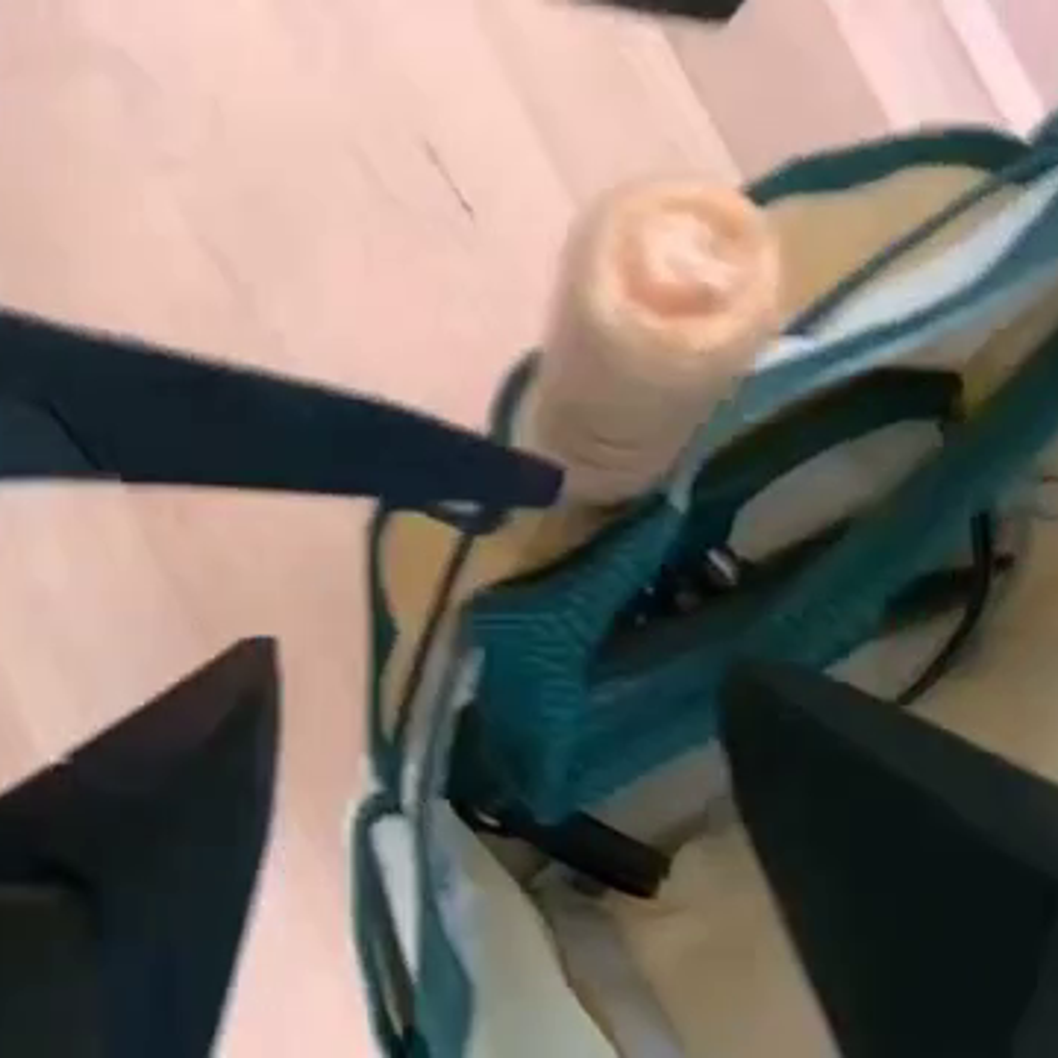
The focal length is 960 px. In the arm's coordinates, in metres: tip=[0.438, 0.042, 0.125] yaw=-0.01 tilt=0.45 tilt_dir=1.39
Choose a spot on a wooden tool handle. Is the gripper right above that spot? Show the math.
Wooden tool handle: at (653, 280)
Going straight down, the gripper lands at: (507, 683)
Error right in the picture ≈ 0.007 m
Error up in the picture ≈ 0.037 m
Picture right, in the arm's axes = (cos(yaw), sin(yaw)) = (cos(-0.01), sin(-0.01)) = (1.000, -0.010)
Picture up, in the arm's axes = (-sin(yaw), cos(yaw)) = (0.010, 1.000)
Move = error right * picture right + error up * picture up = 0.007 * (1.000, -0.010) + 0.037 * (0.010, 1.000) = (0.007, 0.037) m
New position = tip + move = (0.438, 0.042) + (0.007, 0.037) = (0.445, 0.079) m
Length of the move = sqrt(0.007^2 + 0.037^2) = 0.038 m
Lined up (within 0.02 m)? 0.038 >= 0.02, so no
